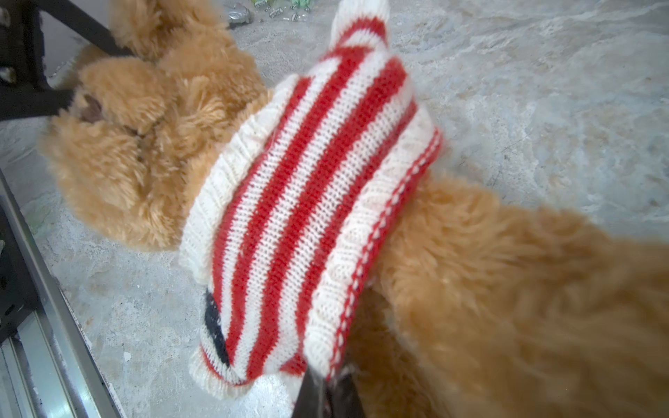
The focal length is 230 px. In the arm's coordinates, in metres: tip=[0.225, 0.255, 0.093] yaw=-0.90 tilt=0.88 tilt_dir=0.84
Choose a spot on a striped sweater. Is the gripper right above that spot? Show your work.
Striped sweater: pixel (307, 202)
Going straight down, the gripper lands at: (344, 346)
Offset right in the picture: about 0.004 m
Offset up in the picture: about 0.048 m
Picture right, in the arm's axes = (cos(yaw), sin(yaw)) = (cos(-0.90), sin(-0.90)) = (0.622, -0.783)
Picture up, in the arm's axes = (-sin(yaw), cos(yaw)) = (0.783, 0.622)
Move = offset right * picture right + offset up * picture up = 0.004 * (0.622, -0.783) + 0.048 * (0.783, 0.622) = (0.040, 0.027) m
Goal = tip + move = (0.225, 0.255) + (0.040, 0.027) = (0.265, 0.282) m
Distance to move = sqrt(0.040^2 + 0.027^2) = 0.048 m
Lined up (within 0.02 m)? 0.048 >= 0.02, so no
